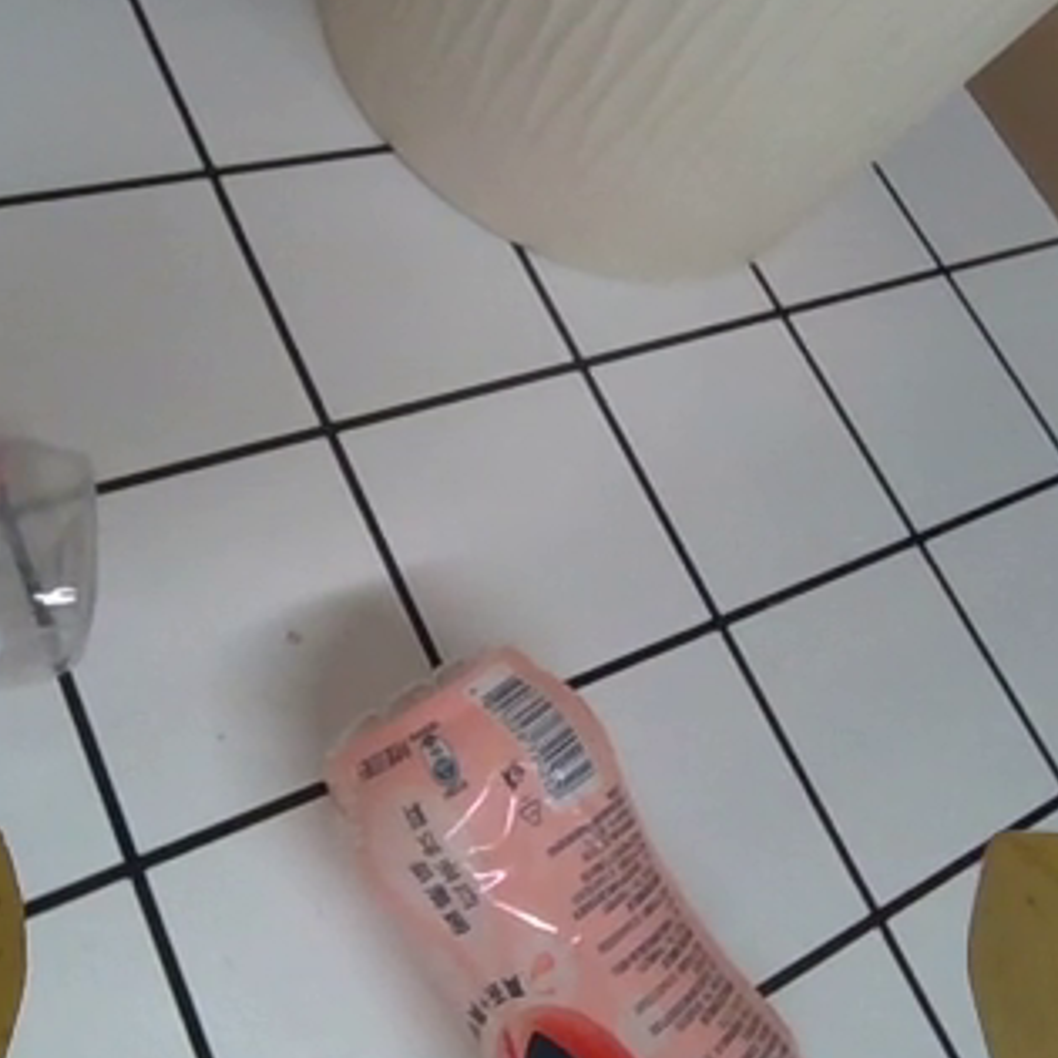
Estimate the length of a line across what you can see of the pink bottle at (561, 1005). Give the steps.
True size ≈ 5.9 cm
Edge pixels: (486, 1054), (698, 917)
Size in pixels = √((698 - 486)² + (1054 - 917)²) = 252 px
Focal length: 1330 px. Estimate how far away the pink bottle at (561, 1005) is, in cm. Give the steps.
Depth = focal length · true size / size in pixels = 1330 · 5.9 / 252 = 31.1 cm
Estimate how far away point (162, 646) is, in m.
0.358
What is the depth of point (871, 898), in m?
0.404
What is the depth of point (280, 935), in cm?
33.3
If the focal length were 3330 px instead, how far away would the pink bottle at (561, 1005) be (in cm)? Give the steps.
Depth = focal length · true size / size in pixels = 3330 · 5.9 / 252 = 78.0 cm
